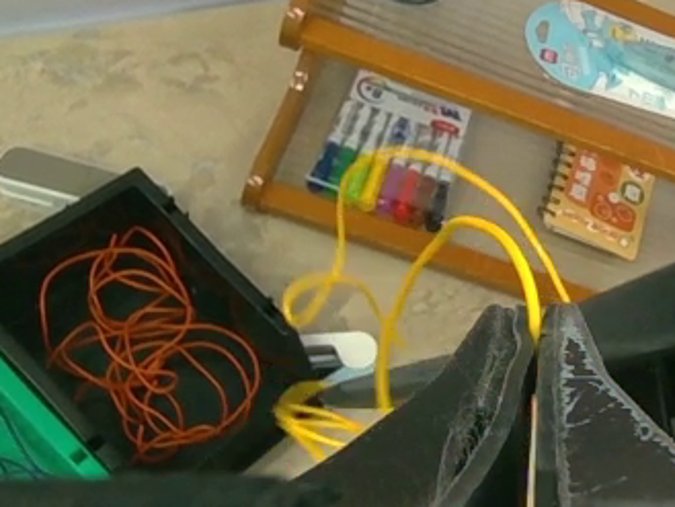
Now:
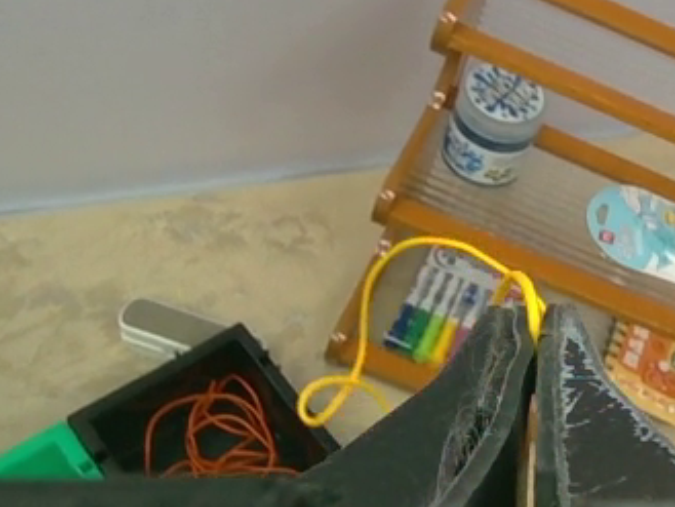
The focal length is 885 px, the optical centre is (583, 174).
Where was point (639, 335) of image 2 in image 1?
[586, 166]
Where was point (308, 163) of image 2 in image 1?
out of view
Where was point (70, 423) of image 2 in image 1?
out of view
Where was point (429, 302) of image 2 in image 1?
[355, 139]
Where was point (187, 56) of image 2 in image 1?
out of view
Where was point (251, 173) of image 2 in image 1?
[139, 5]
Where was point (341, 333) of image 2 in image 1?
[258, 176]
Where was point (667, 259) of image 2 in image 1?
[616, 79]
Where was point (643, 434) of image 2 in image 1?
on the gripper
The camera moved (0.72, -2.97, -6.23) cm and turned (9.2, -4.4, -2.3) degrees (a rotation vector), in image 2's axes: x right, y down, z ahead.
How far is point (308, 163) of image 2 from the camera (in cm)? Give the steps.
Same point in image 1: out of view, so can't triangulate
Depth by eye ≈ 80.7 cm
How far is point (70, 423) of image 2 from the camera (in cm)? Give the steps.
Same point in image 1: out of view, so can't triangulate
Depth by eye ≈ 53.4 cm
